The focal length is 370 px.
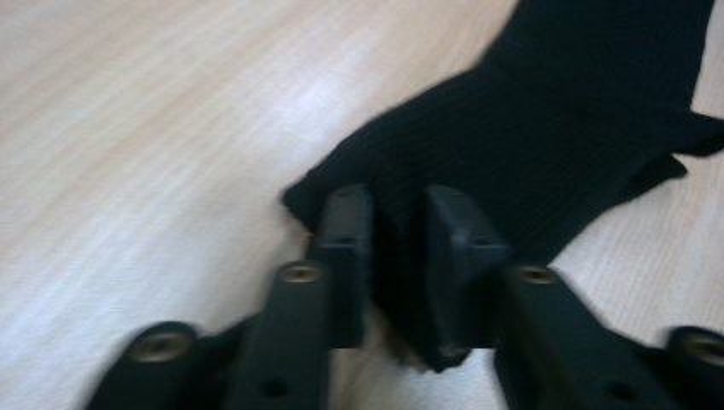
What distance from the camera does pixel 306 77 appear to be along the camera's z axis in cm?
14.6

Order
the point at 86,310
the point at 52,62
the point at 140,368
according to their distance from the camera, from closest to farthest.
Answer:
the point at 140,368, the point at 86,310, the point at 52,62

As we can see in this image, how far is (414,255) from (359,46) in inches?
3.91

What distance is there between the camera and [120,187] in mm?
119

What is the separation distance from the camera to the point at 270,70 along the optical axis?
0.145 meters

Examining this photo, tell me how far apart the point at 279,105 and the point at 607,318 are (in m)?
0.137

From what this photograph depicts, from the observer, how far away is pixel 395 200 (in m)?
0.107

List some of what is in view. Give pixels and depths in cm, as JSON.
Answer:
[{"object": "sock", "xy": [555, 128], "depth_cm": 14.1}]

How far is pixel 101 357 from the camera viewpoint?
0.100 m

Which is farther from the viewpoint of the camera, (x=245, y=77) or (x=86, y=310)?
(x=245, y=77)

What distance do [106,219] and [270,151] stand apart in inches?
2.18

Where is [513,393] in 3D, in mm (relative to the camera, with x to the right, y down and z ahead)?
(27, 34, 67)

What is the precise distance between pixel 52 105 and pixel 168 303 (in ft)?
0.274

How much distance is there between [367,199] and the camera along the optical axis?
0.098 m

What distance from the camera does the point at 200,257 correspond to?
0.373ft

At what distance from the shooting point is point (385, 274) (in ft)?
0.326

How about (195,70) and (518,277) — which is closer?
(518,277)

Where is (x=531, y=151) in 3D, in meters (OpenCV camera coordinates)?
(0.061, -0.020, 0.133)
